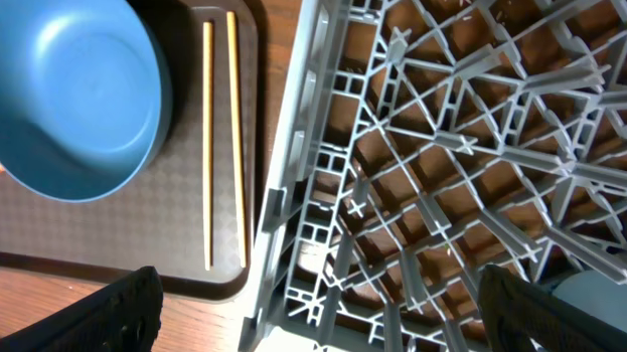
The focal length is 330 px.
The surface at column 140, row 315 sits 8.5 cm from the camera.
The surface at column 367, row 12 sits 25.8 cm from the camera.
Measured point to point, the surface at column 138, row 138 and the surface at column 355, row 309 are 27.1 cm apart.
